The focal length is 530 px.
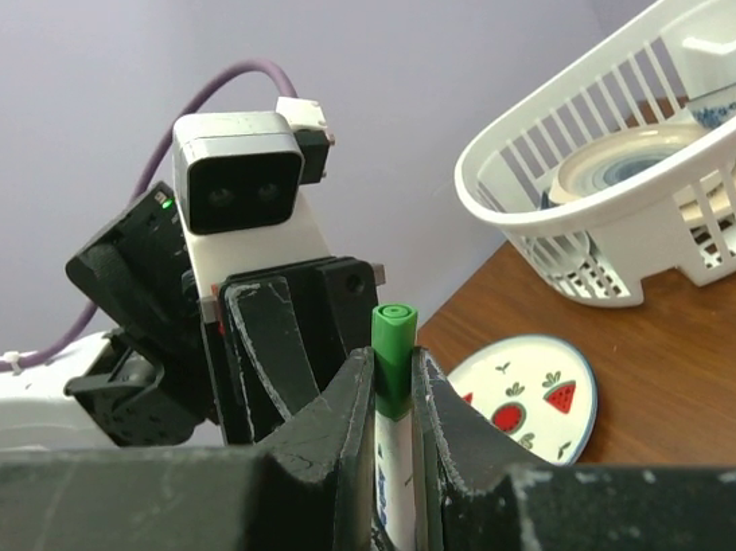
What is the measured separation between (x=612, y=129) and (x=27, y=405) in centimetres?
75.9

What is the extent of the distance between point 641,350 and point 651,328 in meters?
0.027

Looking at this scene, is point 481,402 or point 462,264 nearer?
point 481,402

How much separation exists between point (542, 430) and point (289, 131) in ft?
1.293

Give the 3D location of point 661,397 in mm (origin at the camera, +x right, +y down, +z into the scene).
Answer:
(251, 104, 433)

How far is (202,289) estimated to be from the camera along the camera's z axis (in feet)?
0.698

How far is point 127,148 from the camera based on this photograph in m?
0.627

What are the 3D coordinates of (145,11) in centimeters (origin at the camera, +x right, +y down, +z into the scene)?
(-24.3, -29.0, 60.4)

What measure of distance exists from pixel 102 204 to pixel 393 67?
39.9cm

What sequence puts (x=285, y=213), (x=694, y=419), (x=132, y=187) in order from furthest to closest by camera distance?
(x=132, y=187)
(x=694, y=419)
(x=285, y=213)

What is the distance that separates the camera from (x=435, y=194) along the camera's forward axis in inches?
30.28

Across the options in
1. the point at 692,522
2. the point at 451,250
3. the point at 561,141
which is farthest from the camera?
the point at 451,250

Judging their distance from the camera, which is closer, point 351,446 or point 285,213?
point 351,446

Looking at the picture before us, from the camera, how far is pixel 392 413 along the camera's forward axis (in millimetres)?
144

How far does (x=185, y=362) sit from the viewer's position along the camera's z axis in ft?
1.000

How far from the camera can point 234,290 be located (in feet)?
0.636

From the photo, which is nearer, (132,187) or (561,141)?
(132,187)

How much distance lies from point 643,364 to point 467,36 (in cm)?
50.2

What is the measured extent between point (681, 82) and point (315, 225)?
69.2 centimetres

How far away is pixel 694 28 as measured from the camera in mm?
619

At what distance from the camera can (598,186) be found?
60.2 centimetres

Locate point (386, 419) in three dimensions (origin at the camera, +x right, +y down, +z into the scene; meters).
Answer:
(0.005, 0.040, 0.146)

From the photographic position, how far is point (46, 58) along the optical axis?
1.912ft
